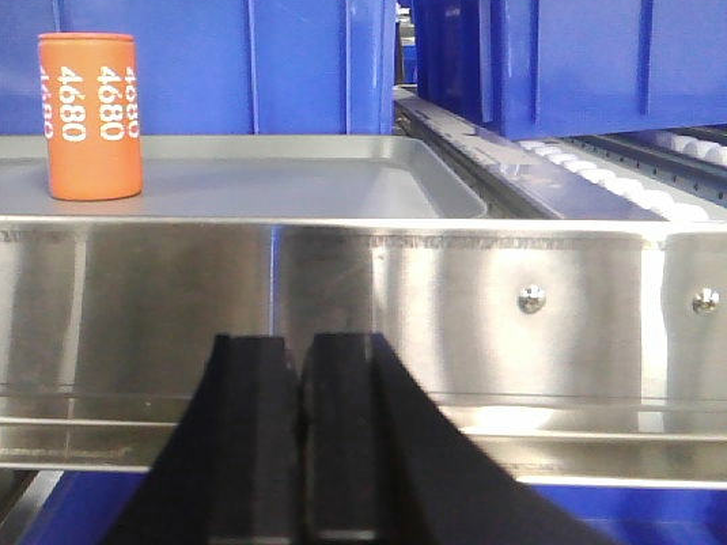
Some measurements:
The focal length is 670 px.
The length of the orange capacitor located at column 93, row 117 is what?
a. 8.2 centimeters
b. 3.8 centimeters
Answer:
a
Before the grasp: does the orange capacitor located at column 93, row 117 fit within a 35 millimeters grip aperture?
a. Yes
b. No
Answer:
b
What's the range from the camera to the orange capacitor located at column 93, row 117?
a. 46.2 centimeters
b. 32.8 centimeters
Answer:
b
